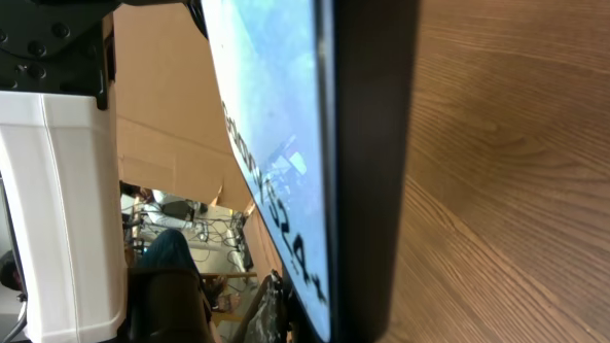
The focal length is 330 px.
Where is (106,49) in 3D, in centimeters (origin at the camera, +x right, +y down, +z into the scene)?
(-10.1, -6.2, 16.8)

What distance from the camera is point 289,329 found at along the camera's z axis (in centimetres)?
6.6

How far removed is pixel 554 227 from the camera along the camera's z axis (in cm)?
33.8

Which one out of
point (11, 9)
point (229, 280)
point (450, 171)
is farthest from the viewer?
point (229, 280)

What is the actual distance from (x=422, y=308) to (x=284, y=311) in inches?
16.57

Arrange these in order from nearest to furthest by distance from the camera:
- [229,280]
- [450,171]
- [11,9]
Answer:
[11,9]
[450,171]
[229,280]

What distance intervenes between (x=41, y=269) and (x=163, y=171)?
2.046ft

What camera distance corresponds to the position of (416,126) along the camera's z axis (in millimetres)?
530

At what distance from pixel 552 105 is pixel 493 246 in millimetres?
172

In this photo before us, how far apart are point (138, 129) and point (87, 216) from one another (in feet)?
1.948

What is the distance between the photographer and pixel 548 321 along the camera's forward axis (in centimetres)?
32.0

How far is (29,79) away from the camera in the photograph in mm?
160

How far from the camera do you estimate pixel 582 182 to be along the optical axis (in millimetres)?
330

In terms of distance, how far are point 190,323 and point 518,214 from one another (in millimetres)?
353

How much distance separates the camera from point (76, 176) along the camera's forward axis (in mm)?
188

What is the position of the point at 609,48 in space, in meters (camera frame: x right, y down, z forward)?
(0.316, -0.127, 0.345)

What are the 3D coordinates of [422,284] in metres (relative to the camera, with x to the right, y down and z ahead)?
(0.155, 0.150, 0.442)

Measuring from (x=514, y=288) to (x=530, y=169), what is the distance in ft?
0.433

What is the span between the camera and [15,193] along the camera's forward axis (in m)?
0.180

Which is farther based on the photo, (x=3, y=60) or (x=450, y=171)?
(x=450, y=171)

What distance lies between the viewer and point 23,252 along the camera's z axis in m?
0.195

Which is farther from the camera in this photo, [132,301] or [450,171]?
[450,171]

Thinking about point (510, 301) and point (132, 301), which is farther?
point (510, 301)
